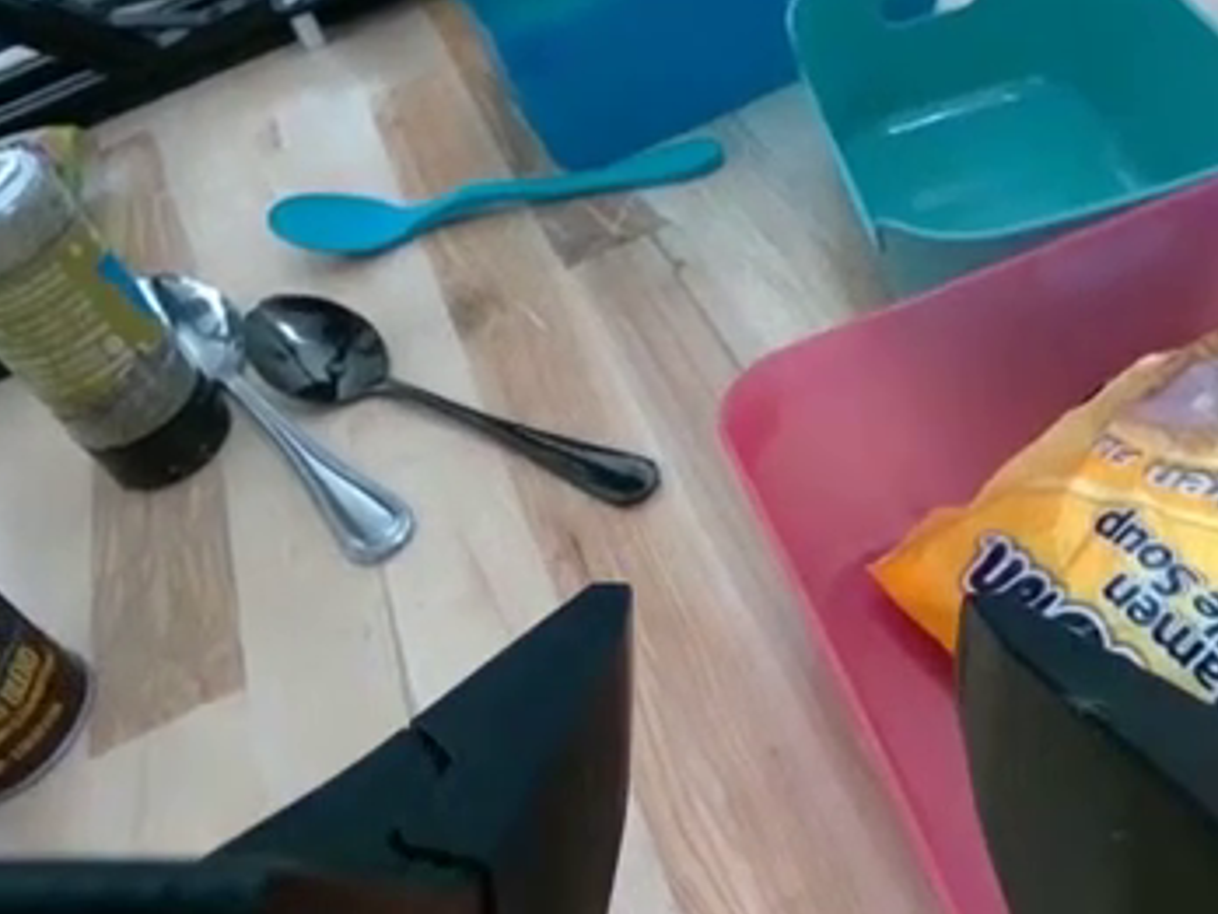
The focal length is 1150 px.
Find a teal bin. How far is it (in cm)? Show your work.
Pixel: (1027, 106)
Opposite edges: (831, 147), (1190, 7)
Size in the image = sqrt((1190 - 831)^2 + (147 - 7)^2) = 385 px
Actual size: about 12.4 cm
Distance from the camera = focal length * actual size / size in the image = 1150 * 12.4 / 385 = 37.0 cm
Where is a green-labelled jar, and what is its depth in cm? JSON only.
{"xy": [47, 299], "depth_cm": 32.7}
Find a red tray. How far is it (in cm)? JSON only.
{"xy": [978, 365], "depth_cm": 26.5}
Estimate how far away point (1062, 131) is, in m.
0.382
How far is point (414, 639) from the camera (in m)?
0.309
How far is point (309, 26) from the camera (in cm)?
57.8
